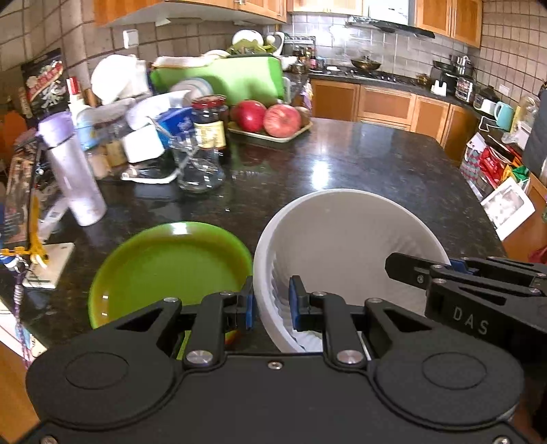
distance from camera to the large white ribbed bowl at pixel 345,246 = 179 mm
the dark jar at pixel 209,121 vs the green board at pixel 236,77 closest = The dark jar
line length point 463,109 to the green plate at pixel 164,273 = 2944 mm
the green board at pixel 236,77 / the lilac flask at pixel 74,171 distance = 503 mm
